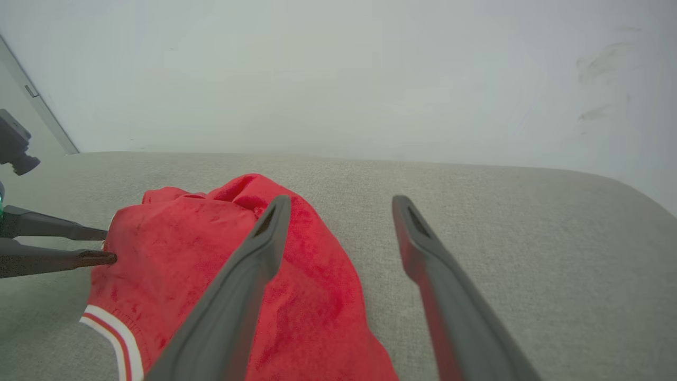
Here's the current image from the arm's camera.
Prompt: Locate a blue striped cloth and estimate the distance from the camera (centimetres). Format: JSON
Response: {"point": null, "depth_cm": null}

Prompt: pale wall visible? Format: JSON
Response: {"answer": true}

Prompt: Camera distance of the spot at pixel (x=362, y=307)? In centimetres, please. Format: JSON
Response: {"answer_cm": 17.7}

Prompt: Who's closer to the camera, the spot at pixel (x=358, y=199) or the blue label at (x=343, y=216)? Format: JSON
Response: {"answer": null}

